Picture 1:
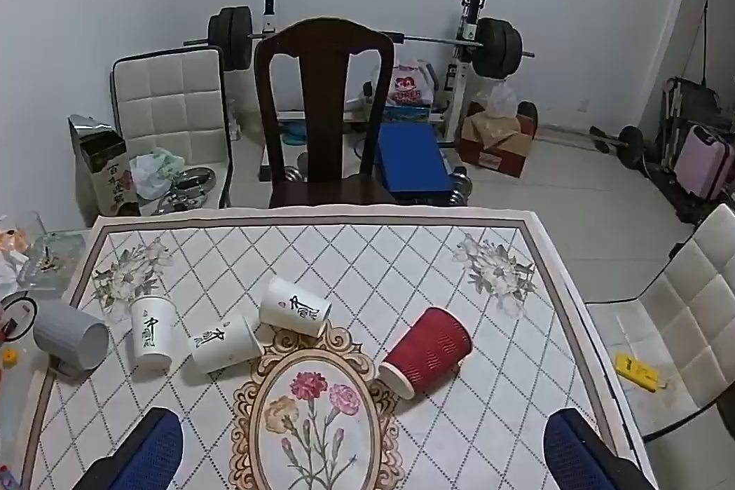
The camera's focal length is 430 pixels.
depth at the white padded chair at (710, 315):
866 mm.
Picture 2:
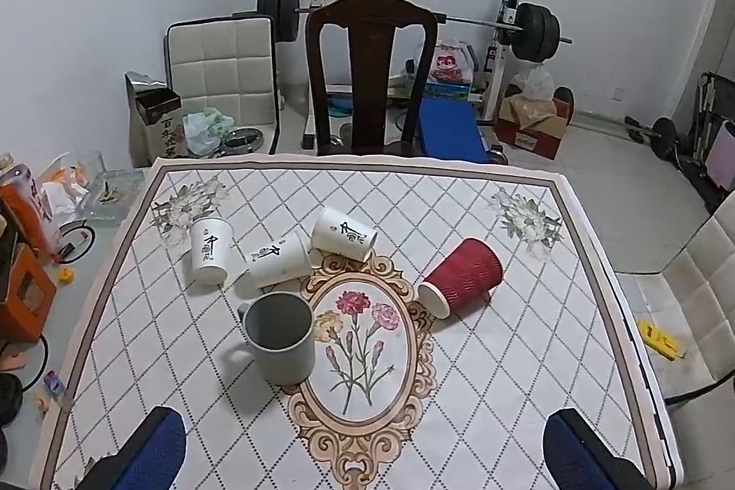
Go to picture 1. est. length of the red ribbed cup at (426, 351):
128 mm.
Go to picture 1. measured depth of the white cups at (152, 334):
543 mm.
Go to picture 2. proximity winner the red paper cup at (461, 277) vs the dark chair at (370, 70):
The red paper cup.
